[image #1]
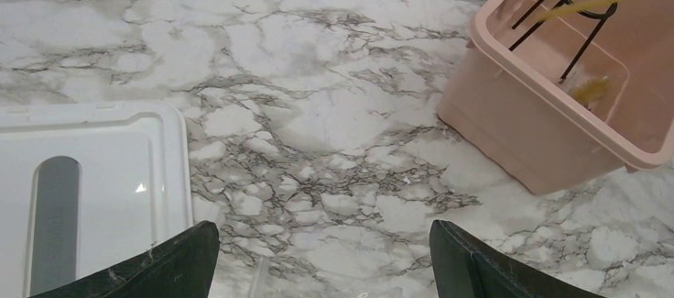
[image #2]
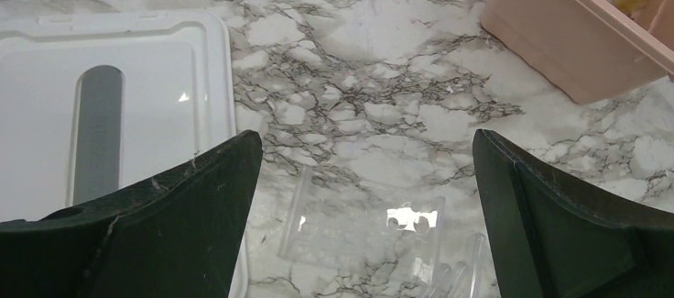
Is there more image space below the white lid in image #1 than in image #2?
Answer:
no
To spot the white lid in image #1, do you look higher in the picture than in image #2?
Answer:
no
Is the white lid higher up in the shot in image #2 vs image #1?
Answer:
yes
